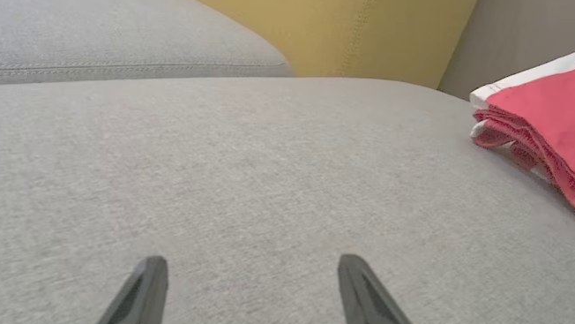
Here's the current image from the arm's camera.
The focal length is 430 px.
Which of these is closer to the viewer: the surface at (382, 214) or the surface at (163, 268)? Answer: surface at (163, 268)
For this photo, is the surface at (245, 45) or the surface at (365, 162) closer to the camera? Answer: surface at (365, 162)
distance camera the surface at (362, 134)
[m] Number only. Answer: 0.321
